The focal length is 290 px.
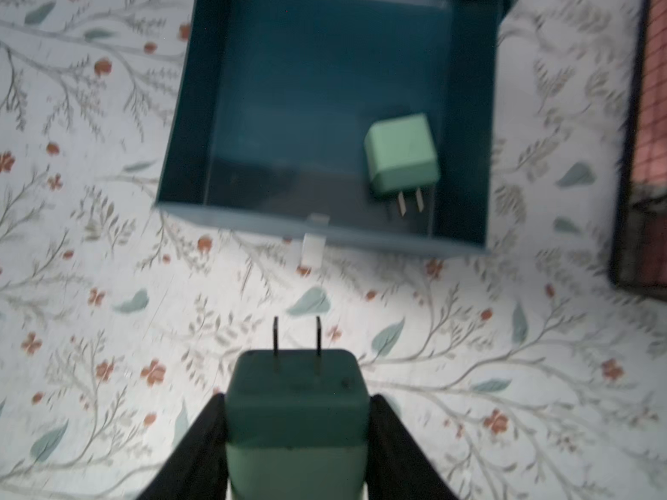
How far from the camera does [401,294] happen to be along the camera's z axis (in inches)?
8.61

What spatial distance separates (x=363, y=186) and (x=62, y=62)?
264mm

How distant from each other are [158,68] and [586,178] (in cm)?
34.9

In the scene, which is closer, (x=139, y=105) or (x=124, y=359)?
(x=124, y=359)

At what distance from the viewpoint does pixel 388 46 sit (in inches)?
9.35

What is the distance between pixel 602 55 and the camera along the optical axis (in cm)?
25.8

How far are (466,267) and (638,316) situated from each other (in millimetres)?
125

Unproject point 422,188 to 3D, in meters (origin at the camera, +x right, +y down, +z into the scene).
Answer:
(0.066, -0.044, 0.228)

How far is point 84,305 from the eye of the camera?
0.642 feet

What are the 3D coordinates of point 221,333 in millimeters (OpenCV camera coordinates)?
(-82, 57, 203)

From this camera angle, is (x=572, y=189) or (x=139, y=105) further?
(x=572, y=189)

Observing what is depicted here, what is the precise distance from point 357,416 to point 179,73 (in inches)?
10.36

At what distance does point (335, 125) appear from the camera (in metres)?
0.227

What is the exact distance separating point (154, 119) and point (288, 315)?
180 mm

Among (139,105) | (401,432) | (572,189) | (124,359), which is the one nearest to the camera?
(401,432)

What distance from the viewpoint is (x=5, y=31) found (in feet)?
0.694

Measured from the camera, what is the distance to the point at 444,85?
0.238m

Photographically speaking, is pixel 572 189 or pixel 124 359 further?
pixel 572 189

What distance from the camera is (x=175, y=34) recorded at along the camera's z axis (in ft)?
0.739

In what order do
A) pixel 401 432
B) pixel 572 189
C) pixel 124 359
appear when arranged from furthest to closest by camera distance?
pixel 572 189, pixel 124 359, pixel 401 432

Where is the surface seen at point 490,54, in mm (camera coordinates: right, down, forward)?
(93, -110, 183)

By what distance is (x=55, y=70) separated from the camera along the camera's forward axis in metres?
0.212

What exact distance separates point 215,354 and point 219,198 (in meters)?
0.107
